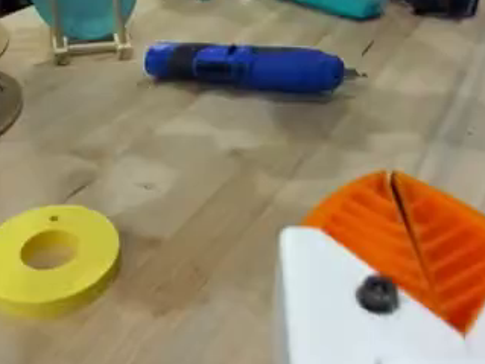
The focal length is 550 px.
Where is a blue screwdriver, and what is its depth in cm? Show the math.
Position in the image: (245, 64)
Edges: (143, 61), (347, 74)
Apparent size = sqrt((347 - 143)^2 + (74 - 61)^2) = 204 px
Actual size ≈ 20.8 cm
Distance from the camera = focal length * actual size / apparent size = 550 * 20.8 / 204 = 56.1 cm
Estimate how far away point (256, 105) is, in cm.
55.8
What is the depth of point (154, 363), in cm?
31.8
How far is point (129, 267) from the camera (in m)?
0.38
